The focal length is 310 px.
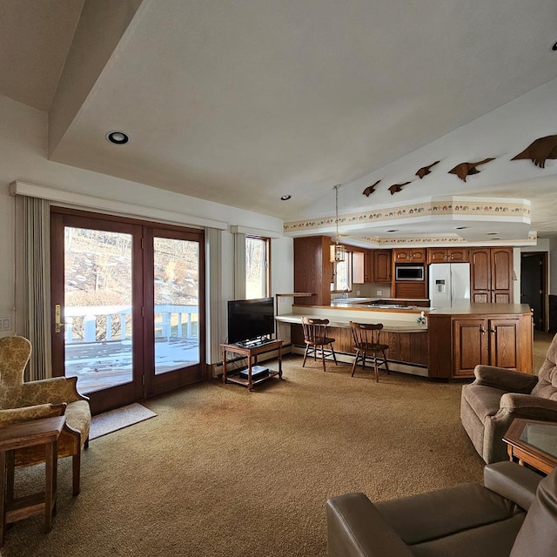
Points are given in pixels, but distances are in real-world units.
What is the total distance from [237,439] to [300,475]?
2.36ft

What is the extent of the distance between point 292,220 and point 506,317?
349cm

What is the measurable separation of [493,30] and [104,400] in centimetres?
478

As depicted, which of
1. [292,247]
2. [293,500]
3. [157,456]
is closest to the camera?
[293,500]

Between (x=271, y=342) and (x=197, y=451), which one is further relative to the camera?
(x=271, y=342)

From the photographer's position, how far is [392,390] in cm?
395

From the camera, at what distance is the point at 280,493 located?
203cm

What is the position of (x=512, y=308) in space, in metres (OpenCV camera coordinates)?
(3.40, 0.44, 4.56)

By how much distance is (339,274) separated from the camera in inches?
277

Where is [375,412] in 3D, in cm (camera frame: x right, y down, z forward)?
(102, 141, 330)

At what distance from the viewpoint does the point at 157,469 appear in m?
2.30

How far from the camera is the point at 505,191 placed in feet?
12.1

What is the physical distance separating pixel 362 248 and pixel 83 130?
6.29m

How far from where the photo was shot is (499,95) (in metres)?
3.20

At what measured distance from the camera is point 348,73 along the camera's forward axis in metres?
2.52

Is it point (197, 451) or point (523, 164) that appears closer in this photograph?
point (197, 451)

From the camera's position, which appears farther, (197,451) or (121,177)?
(121,177)

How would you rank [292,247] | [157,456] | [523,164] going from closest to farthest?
[157,456]
[523,164]
[292,247]

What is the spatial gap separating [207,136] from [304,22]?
1.31 m

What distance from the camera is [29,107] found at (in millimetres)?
2729

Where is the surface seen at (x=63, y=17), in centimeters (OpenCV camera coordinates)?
(-151, -183, 220)

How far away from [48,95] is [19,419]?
8.48 feet

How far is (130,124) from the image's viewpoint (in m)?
2.63
